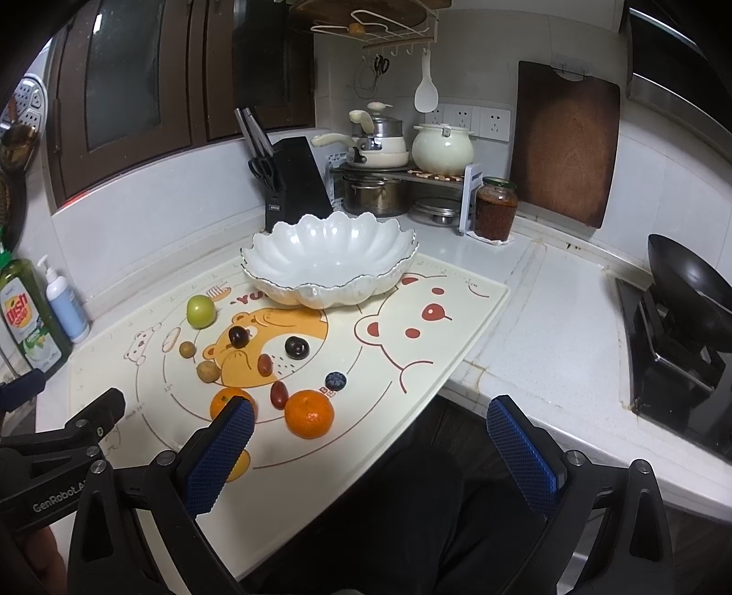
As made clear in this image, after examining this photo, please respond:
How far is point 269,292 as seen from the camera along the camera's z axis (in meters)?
0.353

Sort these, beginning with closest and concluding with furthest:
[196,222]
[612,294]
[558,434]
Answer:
[558,434] → [612,294] → [196,222]

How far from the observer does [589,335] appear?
35.1 centimetres

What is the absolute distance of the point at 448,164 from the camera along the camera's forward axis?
59.1 centimetres

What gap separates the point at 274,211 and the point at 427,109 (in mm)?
469

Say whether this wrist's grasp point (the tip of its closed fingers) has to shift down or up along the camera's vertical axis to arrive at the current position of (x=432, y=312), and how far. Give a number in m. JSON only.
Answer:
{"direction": "up", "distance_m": 0.040}

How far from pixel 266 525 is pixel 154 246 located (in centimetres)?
59.2

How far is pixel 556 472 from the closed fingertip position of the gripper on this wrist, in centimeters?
8.9

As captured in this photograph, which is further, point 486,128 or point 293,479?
point 486,128

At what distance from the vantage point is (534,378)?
0.964 ft

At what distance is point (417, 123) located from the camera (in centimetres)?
70.3

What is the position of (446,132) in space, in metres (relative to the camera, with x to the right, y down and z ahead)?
(0.178, -0.423, 0.540)

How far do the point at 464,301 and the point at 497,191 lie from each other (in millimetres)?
324

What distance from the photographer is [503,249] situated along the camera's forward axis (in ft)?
1.940

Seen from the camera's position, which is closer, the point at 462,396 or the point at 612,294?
the point at 462,396

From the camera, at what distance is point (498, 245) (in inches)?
23.79

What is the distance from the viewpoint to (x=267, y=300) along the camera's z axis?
42.7 centimetres

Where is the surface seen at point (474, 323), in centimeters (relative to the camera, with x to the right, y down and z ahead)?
(14.6, 1.2, 37.7)

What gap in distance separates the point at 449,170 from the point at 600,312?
46.9cm

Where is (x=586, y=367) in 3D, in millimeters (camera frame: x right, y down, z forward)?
(298, 72, 300)

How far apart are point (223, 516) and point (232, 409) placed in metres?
0.178

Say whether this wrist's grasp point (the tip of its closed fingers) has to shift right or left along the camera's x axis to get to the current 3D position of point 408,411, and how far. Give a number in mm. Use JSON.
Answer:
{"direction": "right", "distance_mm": 37}

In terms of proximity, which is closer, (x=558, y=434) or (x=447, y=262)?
(x=558, y=434)

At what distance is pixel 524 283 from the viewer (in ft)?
1.541

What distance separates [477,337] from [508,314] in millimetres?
89

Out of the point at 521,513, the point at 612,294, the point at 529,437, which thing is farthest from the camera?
the point at 612,294

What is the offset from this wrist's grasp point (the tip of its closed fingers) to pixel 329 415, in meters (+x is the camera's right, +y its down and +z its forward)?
(-0.037, 0.053, 0.109)
